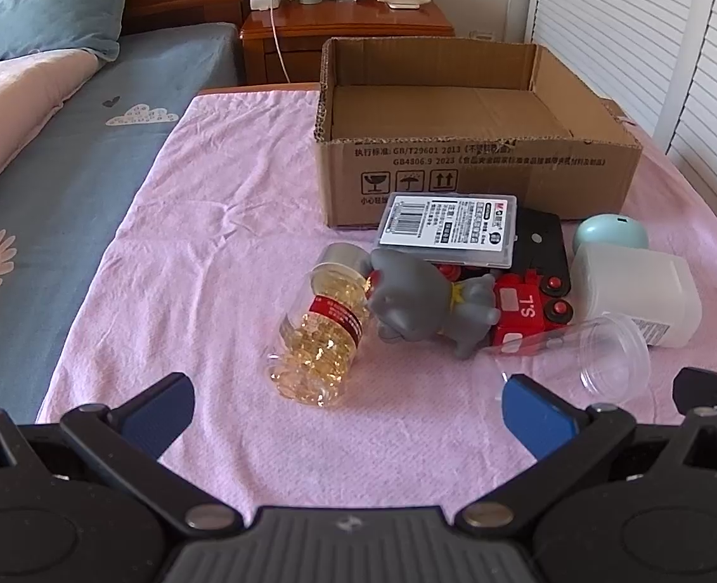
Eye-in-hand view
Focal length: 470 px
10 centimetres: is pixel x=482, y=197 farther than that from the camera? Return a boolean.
true
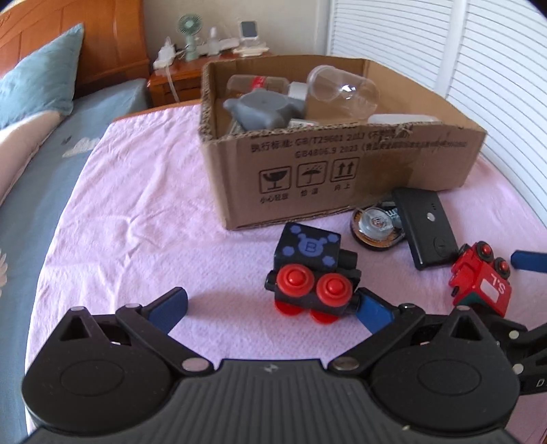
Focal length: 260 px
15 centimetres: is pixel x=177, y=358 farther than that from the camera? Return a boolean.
false
